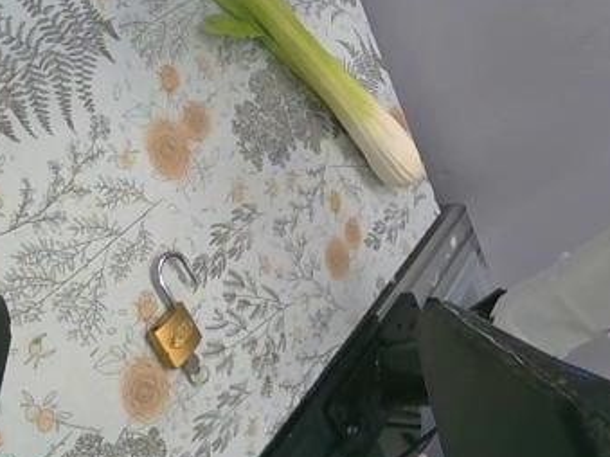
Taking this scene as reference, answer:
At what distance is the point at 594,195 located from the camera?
0.826 m

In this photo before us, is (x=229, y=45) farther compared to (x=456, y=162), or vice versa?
(x=456, y=162)

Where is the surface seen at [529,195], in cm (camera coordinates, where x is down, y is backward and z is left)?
(-3.9, -85.9, -26.0)

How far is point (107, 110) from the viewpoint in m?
0.467

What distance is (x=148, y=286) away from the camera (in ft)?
1.548

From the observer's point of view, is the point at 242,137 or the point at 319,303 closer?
the point at 242,137

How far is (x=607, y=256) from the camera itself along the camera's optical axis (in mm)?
527

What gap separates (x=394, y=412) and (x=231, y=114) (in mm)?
331

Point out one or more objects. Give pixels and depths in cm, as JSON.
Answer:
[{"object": "small open padlock", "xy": [175, 331], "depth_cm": 47.1}]

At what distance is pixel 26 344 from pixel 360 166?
42.1cm

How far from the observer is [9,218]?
39.3cm

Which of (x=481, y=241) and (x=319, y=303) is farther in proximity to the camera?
(x=481, y=241)

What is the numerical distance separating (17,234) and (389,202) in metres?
0.449

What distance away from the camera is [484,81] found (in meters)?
0.812

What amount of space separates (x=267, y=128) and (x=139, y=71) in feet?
0.474

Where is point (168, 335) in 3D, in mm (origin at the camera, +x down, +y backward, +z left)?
(72, -467, 92)

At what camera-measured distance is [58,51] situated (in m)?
0.441

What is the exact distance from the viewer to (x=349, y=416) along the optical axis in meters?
0.634
